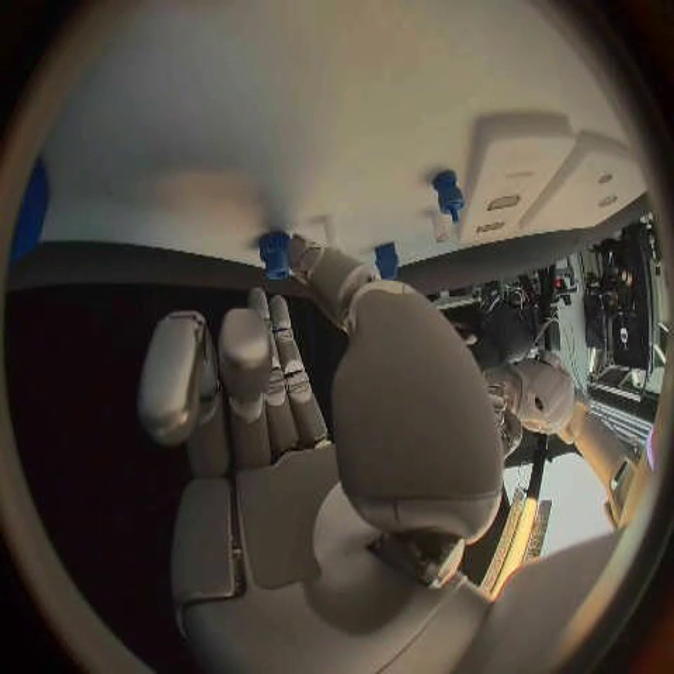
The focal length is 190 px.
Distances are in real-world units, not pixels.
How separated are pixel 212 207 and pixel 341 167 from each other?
6.4cm

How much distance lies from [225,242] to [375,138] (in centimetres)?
10.0

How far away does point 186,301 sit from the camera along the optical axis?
0.173 meters

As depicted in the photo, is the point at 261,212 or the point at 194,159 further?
the point at 261,212

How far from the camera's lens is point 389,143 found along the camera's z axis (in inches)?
2.40

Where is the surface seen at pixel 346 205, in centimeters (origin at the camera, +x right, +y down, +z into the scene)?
(0.8, -6.1, 10.0)

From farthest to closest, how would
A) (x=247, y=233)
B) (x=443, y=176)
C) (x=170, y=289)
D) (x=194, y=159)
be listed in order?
(x=170, y=289) → (x=247, y=233) → (x=443, y=176) → (x=194, y=159)

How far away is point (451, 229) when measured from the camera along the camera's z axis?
0.137 meters

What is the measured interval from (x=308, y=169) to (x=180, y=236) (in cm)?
8.1

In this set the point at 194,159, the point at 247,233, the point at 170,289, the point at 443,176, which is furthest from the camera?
the point at 170,289

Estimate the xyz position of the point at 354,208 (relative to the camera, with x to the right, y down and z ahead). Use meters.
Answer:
(0.014, -0.062, 0.104)

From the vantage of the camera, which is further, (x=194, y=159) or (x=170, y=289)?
(x=170, y=289)

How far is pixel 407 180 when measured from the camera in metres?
0.083

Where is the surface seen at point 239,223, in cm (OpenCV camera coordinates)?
(-5.3, -5.2, 9.4)

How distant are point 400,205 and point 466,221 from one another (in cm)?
5.5

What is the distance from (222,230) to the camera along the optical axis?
0.311 ft

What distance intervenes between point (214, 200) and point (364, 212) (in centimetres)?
8.6

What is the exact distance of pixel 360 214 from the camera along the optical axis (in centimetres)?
11.1

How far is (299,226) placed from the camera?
0.113 metres

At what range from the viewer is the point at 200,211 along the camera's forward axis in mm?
73

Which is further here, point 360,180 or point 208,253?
point 208,253

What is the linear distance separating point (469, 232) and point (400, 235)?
0.061 m

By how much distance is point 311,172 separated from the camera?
7.2 cm
